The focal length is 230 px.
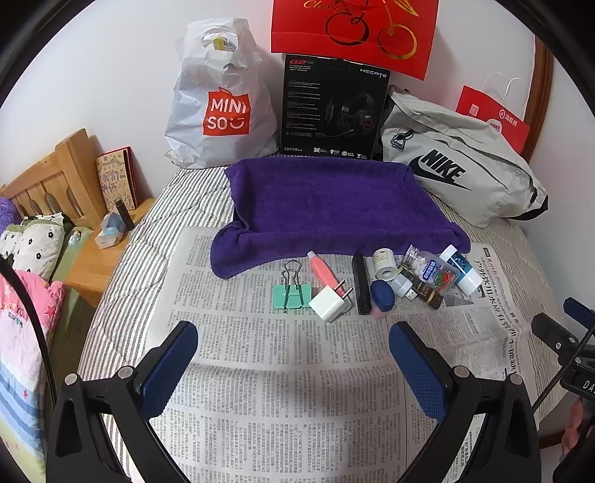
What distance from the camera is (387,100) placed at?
1.217 feet

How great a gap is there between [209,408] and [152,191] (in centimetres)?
72.7

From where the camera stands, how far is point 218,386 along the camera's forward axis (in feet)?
0.573

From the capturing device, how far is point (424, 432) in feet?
0.479

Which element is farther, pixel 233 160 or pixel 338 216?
pixel 233 160

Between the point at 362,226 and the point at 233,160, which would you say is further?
the point at 233,160

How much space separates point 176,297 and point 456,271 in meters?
0.349

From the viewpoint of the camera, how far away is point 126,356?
18.4 centimetres

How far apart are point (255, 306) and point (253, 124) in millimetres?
319

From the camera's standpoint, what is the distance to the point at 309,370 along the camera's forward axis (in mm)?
193

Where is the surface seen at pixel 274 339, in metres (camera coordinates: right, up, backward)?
(-0.020, -0.080, -0.217)

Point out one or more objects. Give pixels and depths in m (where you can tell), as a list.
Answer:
- wooden bedside shelf [93,260]
- green binder clip [292,293]: 0.248 m
- blue-and-white bottle [461,269]: 0.252 m
- grey Nike bag [457,159]: 0.331 m
- purple towel [327,200]: 0.360 m
- white plug adapter [329,304]: 0.216 m

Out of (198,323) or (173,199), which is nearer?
(198,323)

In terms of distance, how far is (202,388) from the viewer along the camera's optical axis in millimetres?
173

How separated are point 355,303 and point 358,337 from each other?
0.042m

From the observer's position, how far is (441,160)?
0.354m

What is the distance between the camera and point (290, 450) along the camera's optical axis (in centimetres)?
14.3

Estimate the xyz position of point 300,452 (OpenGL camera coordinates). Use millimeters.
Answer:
(5, -166, -142)
